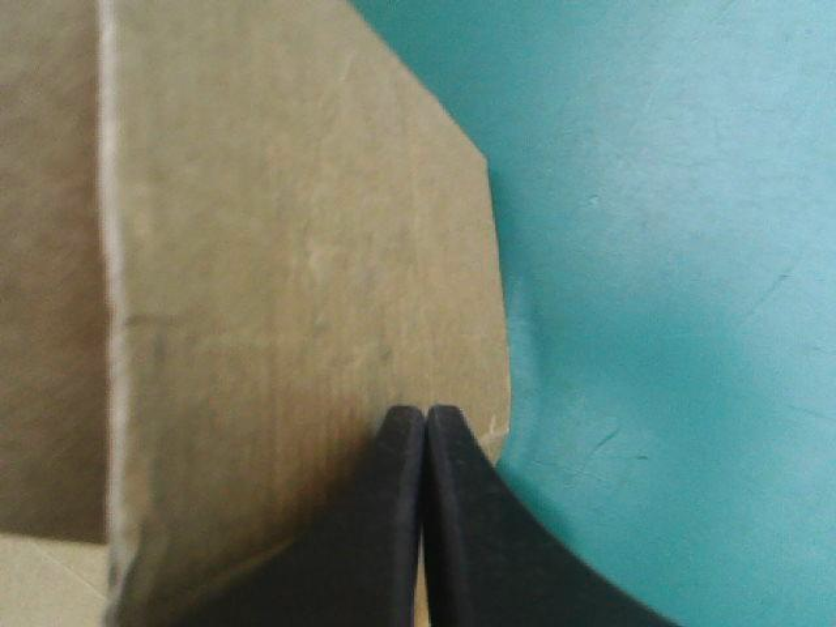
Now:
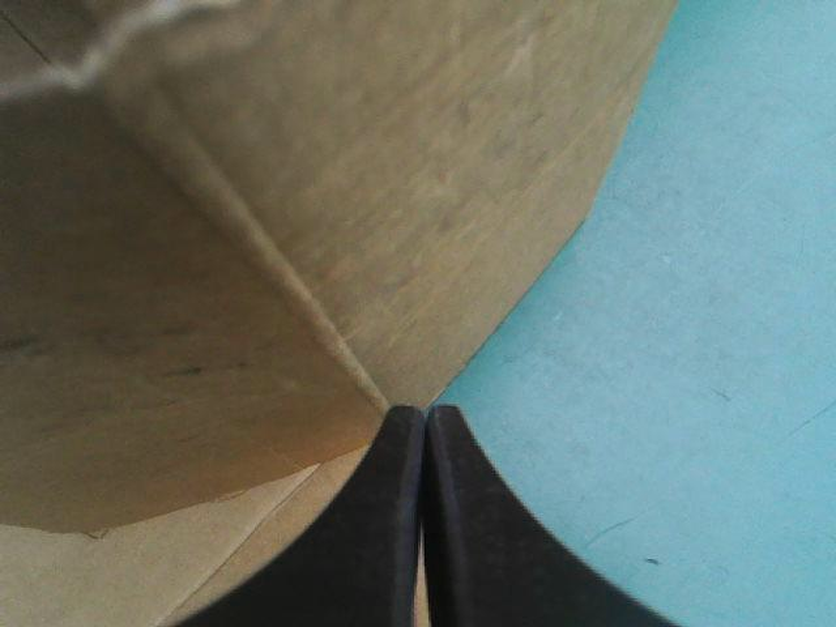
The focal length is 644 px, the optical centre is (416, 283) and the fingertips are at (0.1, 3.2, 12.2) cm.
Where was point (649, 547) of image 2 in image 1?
[639, 447]
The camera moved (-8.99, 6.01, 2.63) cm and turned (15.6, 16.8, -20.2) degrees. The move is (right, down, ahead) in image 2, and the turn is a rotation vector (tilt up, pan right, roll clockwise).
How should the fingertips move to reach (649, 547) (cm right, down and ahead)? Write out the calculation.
Match in image 1: (639, 447)
Lens distortion: small
With the camera's turn undone = (639, 447) rotated by (-15.6, -16.8, 20.2) degrees = (352, 680)
Shift in x = 352 - 649 = -297 px
Pixels from centre = 352 - 416 = -64 px
Depth = (focal length * move right - pixels from centre * move ahead) / shift = (644 * (-8.99) - (-64) * 2.63) / (-297) = (-5789.56 - (-168.32)) / (-297) = -5621.24 / (-297) = 18.9 cm
Right of the camera = (x - centre x) * depth / focal length = (649 - 416) * 18.9 / 644 = 6.8 cm
Down from the camera = (y - centre y) * depth / focal length = (547 - 283) * 18.9 / 644 = 7.7 cm
Offset = (right, down, depth) - fingertips = (6.8, 7.7, 18.9) - (0.1, 3.2, 12.2) = (6.7, 4.5, 6.7) cm
Would closing now pinch that exact spot? no
